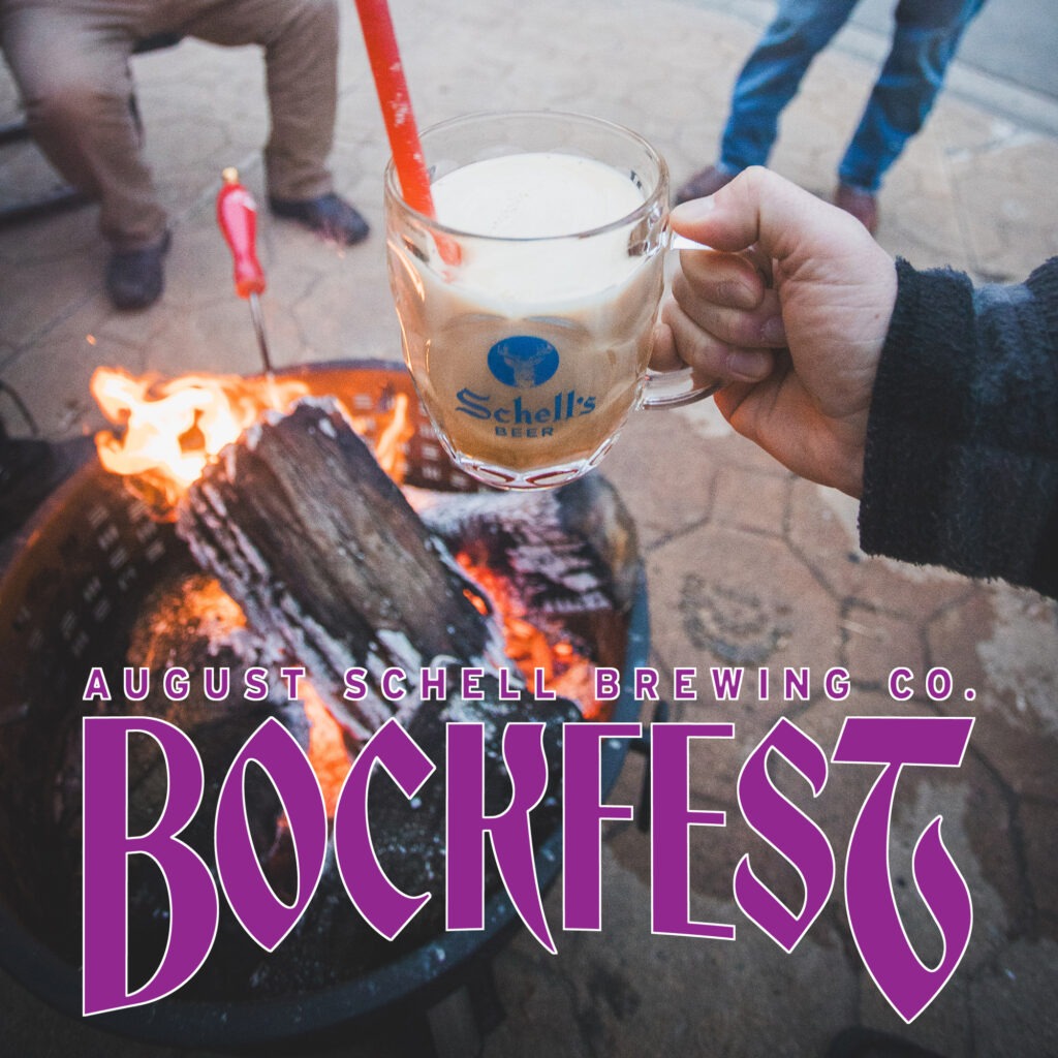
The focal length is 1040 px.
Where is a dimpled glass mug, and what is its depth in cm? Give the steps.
Position in the image: (534, 290)
Opposite edges: (534, 113), (534, 487)
Span in pixels = 487 - 113 = 374 px
Physical span ~ 12.0 cm
Depth = focal length * physical span / span in pixels = 1040 * 12.0 / 374 = 33.4 cm
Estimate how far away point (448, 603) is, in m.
0.433
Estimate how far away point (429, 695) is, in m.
0.412
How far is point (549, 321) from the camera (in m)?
0.316
